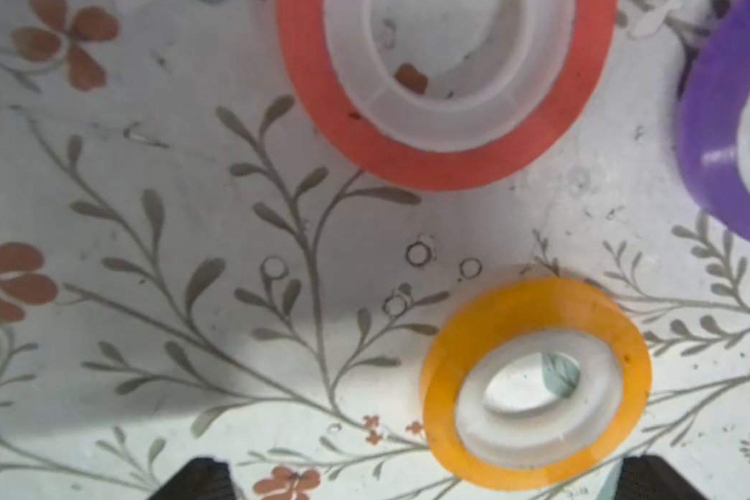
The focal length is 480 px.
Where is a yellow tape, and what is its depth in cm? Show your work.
Location: (551, 304)
Endpoints: (423, 404), (649, 364)
Span in pixels = √((649 − 423)² + (404 − 364)²) = 230 px
Actual span ≈ 5.6 cm
Distance = focal length × actual span / span in pixels = 480 × 5.6 / 230 = 11.7 cm
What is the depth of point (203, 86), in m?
0.08
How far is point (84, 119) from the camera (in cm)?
8.3
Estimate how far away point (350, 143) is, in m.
0.08
